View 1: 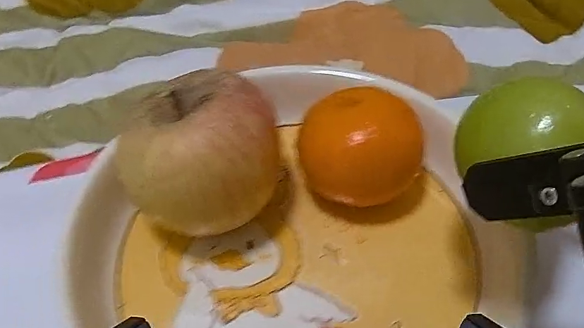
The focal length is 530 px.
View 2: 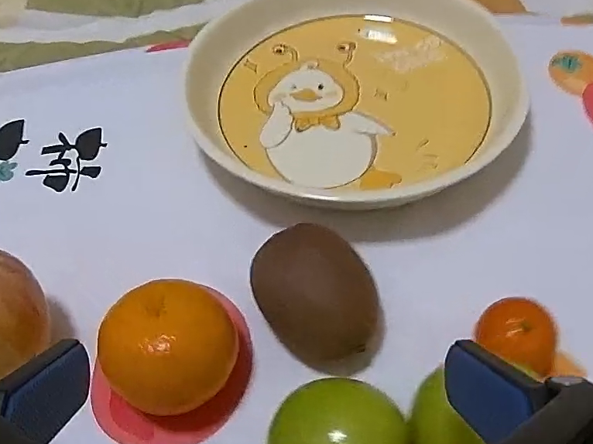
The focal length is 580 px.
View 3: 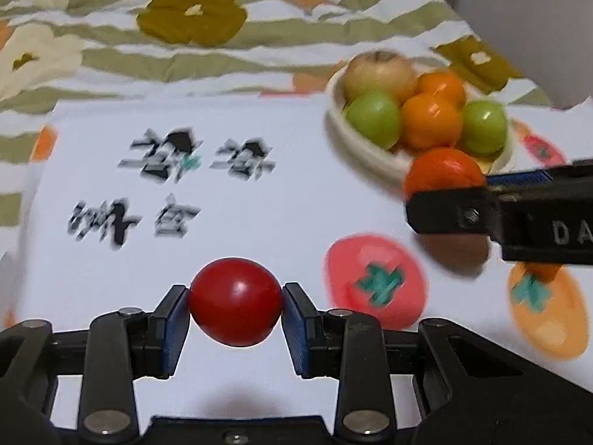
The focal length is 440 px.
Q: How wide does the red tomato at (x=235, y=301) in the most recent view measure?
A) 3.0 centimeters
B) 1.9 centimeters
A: A) 3.0 centimeters
